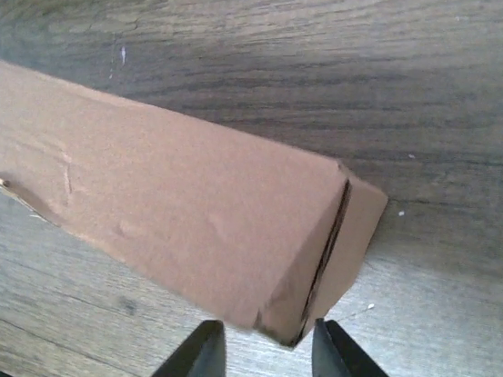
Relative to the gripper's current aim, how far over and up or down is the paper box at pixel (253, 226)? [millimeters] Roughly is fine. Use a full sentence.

In the plane perpendicular to the gripper's axis, the tool must move to align with the paper box by 4 mm left and 26 mm up.

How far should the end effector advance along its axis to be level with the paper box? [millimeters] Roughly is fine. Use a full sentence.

The forward distance from the fingertips along the approach axis to the paper box is 17 mm.

